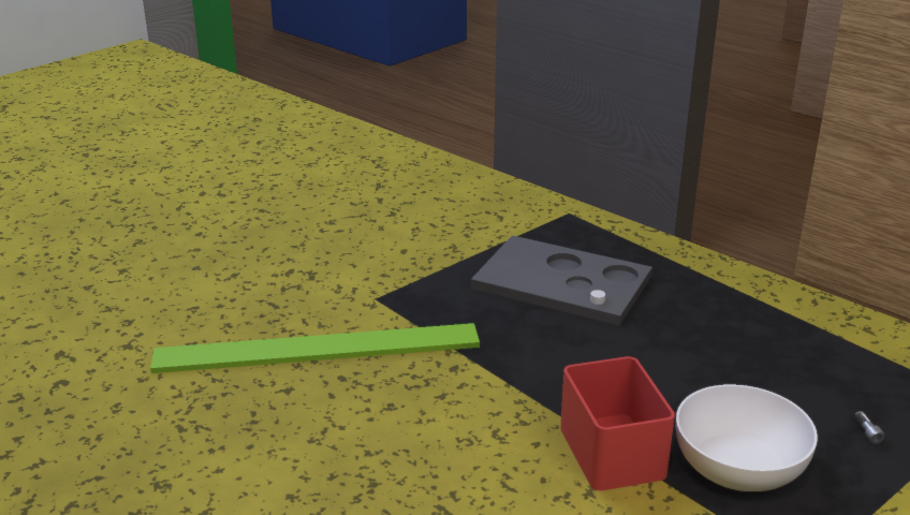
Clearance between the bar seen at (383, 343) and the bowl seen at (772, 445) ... 0.194m
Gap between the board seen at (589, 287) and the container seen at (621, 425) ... 0.128m
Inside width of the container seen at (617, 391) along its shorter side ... 0.054m
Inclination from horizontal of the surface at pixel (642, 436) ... 90°
